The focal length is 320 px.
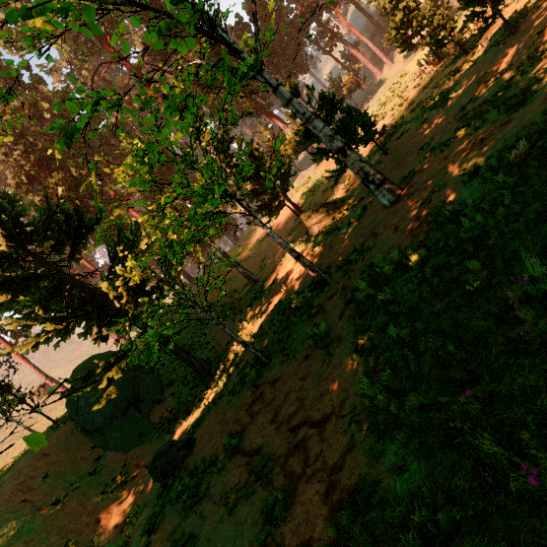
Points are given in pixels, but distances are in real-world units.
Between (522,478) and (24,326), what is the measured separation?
14837 millimetres

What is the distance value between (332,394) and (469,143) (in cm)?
797

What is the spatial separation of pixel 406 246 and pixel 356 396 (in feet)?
12.8

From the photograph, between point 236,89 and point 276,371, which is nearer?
point 236,89

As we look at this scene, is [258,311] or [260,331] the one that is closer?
[260,331]

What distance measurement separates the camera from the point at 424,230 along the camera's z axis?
753cm

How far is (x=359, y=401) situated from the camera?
5455 mm

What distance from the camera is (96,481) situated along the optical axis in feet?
44.5

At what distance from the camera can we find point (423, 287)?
5.78 m

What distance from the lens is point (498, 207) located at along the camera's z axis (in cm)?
562

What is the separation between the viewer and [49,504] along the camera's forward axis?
12.5 meters

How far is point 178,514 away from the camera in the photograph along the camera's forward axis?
7106mm

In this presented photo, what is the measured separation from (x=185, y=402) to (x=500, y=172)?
1504cm

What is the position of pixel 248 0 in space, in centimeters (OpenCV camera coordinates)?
(-351, -3970, 4627)

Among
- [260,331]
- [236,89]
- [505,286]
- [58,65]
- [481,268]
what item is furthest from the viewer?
[58,65]

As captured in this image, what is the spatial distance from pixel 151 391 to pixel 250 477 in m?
12.2

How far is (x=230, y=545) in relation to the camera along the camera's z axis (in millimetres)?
5452

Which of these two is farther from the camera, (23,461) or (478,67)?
(23,461)

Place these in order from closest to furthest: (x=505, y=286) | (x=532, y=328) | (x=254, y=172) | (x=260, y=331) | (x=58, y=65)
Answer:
(x=532, y=328) → (x=505, y=286) → (x=260, y=331) → (x=254, y=172) → (x=58, y=65)

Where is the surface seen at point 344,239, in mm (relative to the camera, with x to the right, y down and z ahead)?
(2765, -1326, 12131)

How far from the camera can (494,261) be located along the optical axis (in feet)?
15.9

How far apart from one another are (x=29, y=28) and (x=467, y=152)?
39.8 feet

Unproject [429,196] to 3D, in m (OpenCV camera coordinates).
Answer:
(4.20, -2.06, 8.36)
